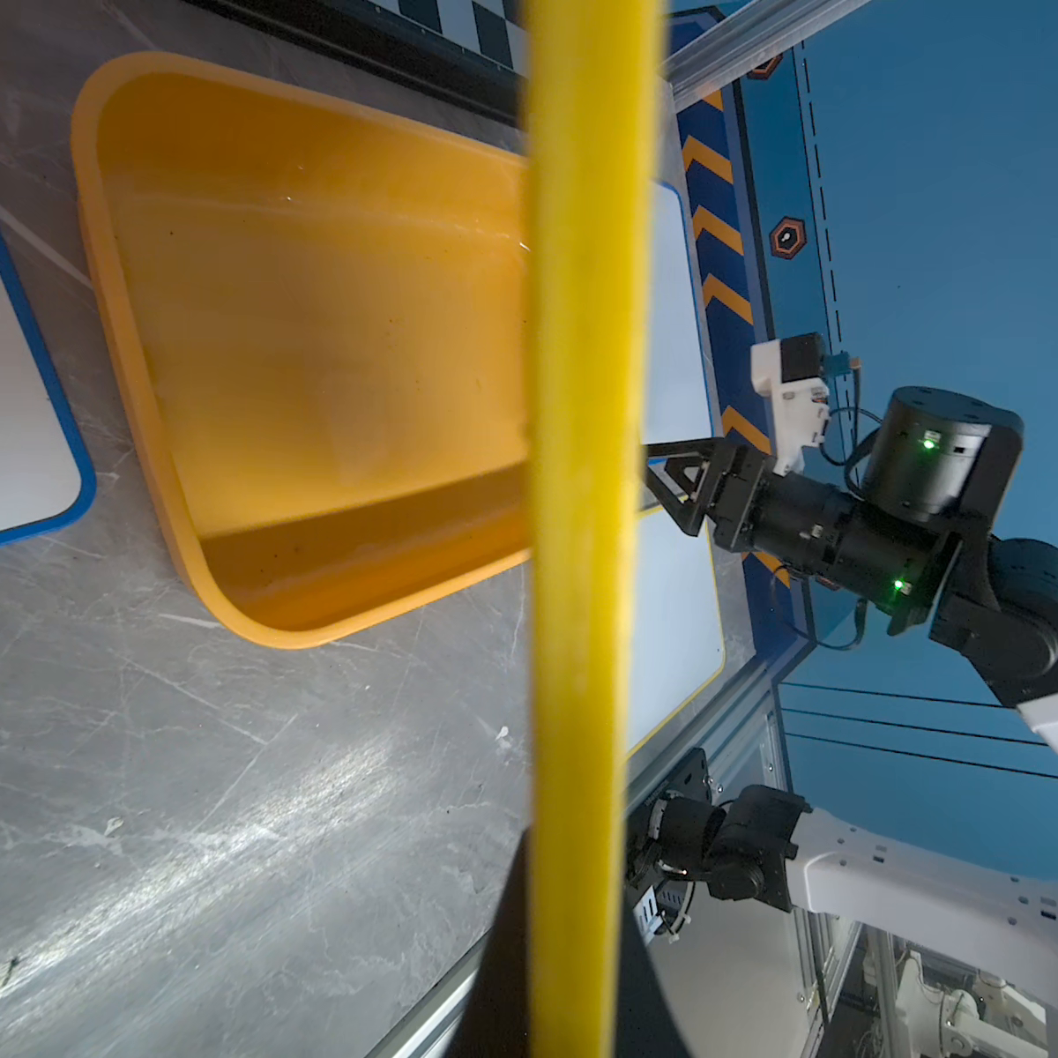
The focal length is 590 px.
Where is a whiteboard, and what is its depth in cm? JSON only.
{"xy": [678, 362], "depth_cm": 69.0}
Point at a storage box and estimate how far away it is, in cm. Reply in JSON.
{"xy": [308, 320], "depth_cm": 34.6}
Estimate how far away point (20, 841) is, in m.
0.249
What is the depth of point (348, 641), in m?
0.363
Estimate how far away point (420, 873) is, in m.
0.394
